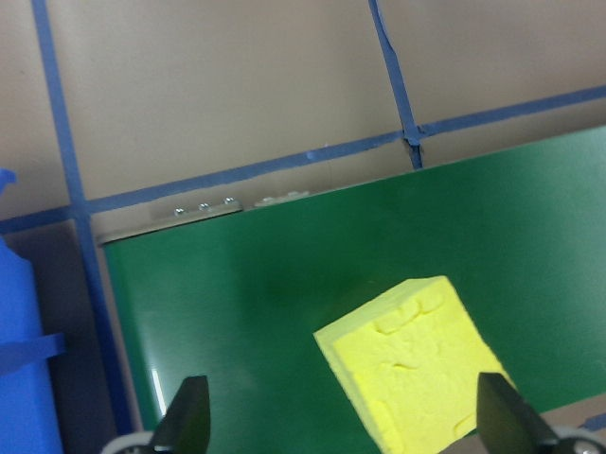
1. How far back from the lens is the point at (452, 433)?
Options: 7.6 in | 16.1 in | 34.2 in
7.6 in
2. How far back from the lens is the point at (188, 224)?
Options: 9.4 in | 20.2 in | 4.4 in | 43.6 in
9.4 in
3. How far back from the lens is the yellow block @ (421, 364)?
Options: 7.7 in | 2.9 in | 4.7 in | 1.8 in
7.7 in
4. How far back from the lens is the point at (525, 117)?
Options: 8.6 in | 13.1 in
13.1 in
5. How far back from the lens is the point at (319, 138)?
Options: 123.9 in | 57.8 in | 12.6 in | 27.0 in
12.6 in
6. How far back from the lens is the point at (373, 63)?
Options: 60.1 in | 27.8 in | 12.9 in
12.9 in
